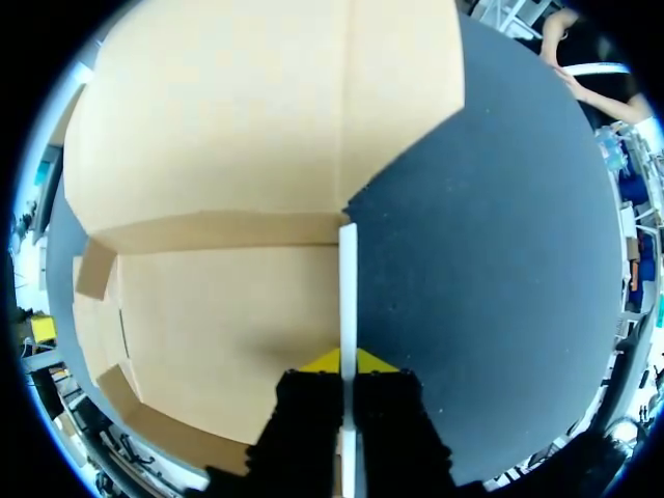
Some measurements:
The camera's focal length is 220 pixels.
**Can you tell if the thin white-edged side wall @ (348,281) is closer to the camera than the spot at (196,421)?**
Yes

**Estimate the true distance between the thin white-edged side wall @ (348,281) and the spot at (306,135). Measure in inches.**
3.7 inches

**How far off is the spot at (384,305) from the spot at (253,358), in inches?**
3.1 inches

**how far away is the spot at (253,358) from the camera in this shot
Measure in inches.**
4.2 inches

